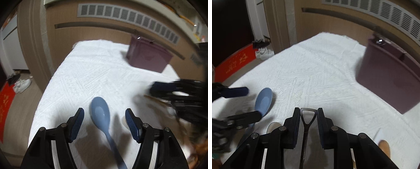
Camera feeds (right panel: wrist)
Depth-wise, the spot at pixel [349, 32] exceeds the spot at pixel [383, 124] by 17cm.
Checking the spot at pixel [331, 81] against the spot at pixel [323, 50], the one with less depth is the spot at pixel [331, 81].
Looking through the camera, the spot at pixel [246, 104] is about 16cm away.
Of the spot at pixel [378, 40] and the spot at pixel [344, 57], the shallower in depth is the spot at pixel [378, 40].
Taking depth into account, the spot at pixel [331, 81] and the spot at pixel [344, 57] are 11cm apart.
